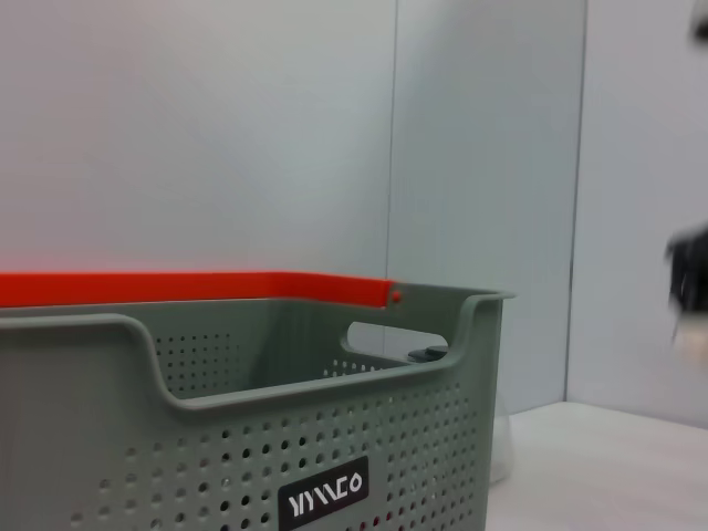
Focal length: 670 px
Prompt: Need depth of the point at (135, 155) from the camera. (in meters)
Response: 0.530

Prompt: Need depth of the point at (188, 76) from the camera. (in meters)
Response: 0.554

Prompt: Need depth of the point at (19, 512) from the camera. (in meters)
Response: 0.235

